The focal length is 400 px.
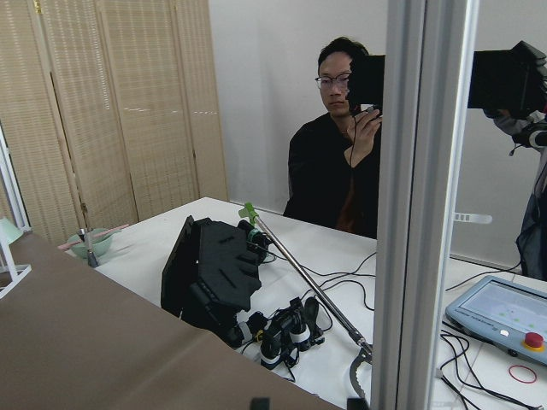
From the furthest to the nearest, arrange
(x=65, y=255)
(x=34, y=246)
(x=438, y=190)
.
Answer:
(x=34, y=246), (x=65, y=255), (x=438, y=190)

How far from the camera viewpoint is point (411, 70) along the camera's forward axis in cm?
31.9

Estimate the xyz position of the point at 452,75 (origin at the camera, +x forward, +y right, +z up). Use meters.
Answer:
(0.304, 0.137, 0.099)

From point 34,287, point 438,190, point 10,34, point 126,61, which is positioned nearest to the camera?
point 438,190

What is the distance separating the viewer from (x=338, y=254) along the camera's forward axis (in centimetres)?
117.2

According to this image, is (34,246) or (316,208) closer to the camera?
(34,246)

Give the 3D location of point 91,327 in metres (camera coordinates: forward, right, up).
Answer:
(0.742, -0.343, -0.233)

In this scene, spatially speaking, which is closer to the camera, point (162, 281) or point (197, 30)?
point (162, 281)

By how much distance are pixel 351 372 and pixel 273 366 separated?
0.143 meters

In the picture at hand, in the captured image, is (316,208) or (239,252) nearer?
(239,252)

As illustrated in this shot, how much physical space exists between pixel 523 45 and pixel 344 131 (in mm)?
627

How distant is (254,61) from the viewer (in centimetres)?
277.8

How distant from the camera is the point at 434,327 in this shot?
384 millimetres

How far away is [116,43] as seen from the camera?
1868mm

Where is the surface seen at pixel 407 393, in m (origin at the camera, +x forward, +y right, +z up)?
(0.423, 0.142, -0.203)

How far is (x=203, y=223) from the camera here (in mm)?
941

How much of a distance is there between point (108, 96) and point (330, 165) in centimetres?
116.4

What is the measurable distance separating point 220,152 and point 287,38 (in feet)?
2.832

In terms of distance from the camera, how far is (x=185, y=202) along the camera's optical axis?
7.844ft

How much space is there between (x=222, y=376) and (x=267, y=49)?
2458mm

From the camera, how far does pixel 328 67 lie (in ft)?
4.102

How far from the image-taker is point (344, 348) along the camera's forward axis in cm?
79.6

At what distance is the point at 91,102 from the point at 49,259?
0.982m
